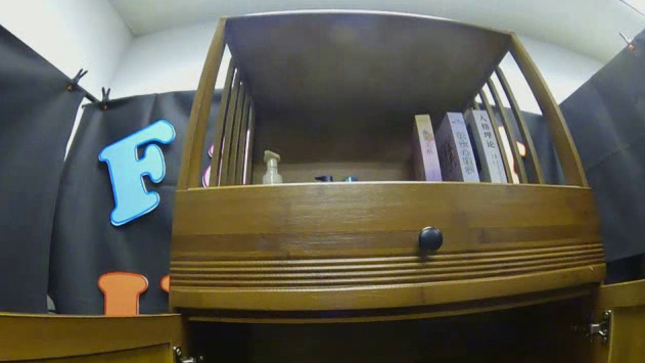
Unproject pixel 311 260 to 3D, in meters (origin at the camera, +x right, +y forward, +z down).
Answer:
(-0.011, 0.299, 0.084)

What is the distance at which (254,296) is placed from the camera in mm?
278

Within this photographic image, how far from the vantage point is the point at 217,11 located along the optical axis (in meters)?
1.571

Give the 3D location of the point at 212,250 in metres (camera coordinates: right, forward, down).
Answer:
(-0.109, 0.301, 0.074)

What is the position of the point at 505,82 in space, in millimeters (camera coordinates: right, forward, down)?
(375, 581, -252)

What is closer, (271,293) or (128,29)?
(271,293)

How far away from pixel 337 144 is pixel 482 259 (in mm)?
552

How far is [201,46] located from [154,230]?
120.3 centimetres

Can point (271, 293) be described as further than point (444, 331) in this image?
No

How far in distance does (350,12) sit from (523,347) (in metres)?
0.737

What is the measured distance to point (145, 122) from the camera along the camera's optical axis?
0.897 metres

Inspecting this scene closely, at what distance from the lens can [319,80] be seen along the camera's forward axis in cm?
68.2

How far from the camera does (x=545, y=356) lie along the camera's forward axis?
0.352 m

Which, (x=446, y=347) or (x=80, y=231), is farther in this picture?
(x=80, y=231)

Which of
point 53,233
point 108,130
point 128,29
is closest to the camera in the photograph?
point 53,233

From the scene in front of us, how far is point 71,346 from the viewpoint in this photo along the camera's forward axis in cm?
12.9

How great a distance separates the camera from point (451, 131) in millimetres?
620

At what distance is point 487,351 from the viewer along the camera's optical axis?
0.507 m

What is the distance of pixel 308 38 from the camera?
57.4 cm

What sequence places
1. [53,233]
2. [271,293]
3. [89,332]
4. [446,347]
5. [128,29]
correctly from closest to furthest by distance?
[89,332] → [271,293] → [446,347] → [53,233] → [128,29]

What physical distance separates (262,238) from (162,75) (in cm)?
148.3

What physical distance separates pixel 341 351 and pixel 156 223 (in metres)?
0.594

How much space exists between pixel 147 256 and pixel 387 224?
0.695m
